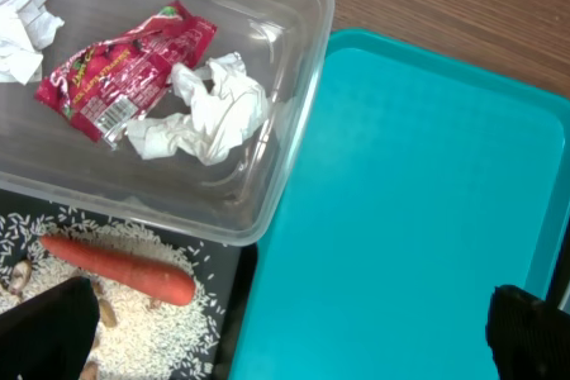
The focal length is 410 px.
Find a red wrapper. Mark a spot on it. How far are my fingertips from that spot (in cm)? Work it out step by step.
Where the fingertips would meet: at (289, 300), depth ≈ 9.5 cm
Red wrapper: at (105, 88), depth ≈ 32.2 cm
Ahead = object depth − fingertip depth = 32.2 − 9.5 = 22.7 cm
Right of the fingertips ≈ -14.7 cm
Down from the fingertips ≈ -8.6 cm
Straight-line distance = √(ahead² + right² + down²) = √(22.7² + (-14.7)² + (-8.6)²) = 28.4 cm
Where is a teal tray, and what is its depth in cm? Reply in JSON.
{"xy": [423, 210], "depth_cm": 40.1}
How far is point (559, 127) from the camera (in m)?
0.419
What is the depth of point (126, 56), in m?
0.322
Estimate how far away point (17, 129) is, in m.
0.328
